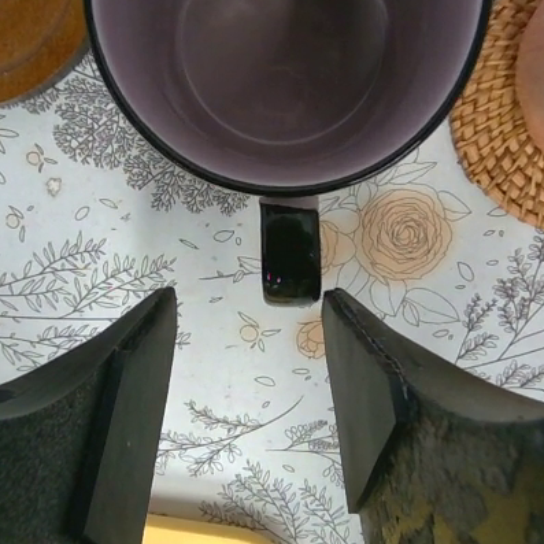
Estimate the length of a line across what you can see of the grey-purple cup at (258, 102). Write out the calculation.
True span: about 7.4 cm
Edges: (117, 102), (452, 102)
Span in pixels = 452 - 117 = 335 px
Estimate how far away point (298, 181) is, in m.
0.123
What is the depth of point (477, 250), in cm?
22.0
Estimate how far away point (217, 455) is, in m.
0.244
